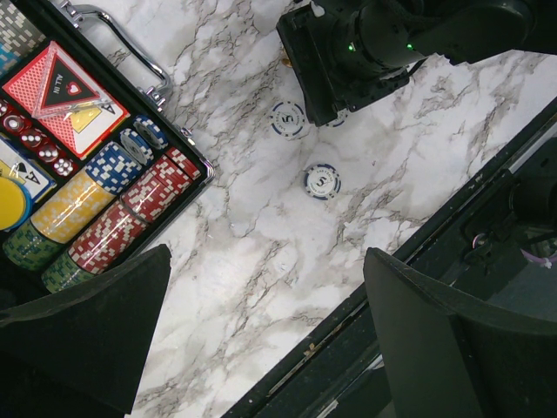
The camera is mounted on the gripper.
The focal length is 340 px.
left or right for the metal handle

left

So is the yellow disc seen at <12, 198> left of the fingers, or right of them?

left

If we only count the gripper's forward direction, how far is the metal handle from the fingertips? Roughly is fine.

approx. 23 cm

